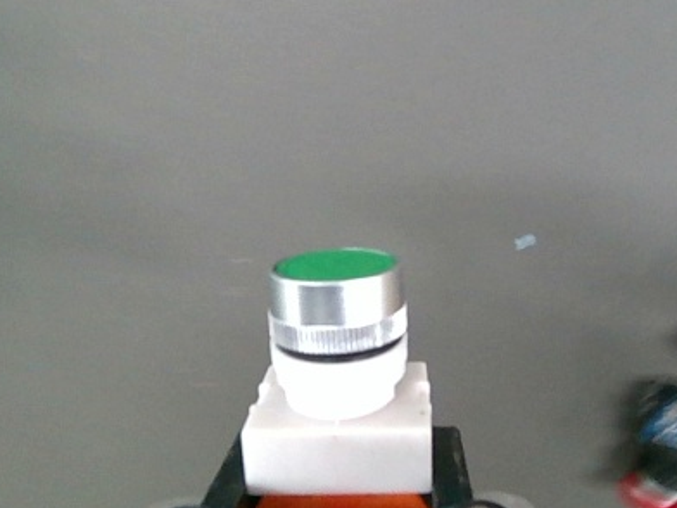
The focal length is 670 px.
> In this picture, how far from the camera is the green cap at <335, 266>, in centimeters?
13.4
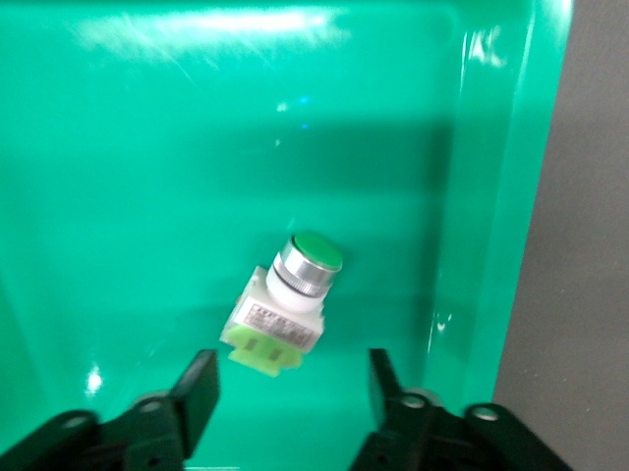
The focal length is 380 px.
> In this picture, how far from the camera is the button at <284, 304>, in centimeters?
16.2
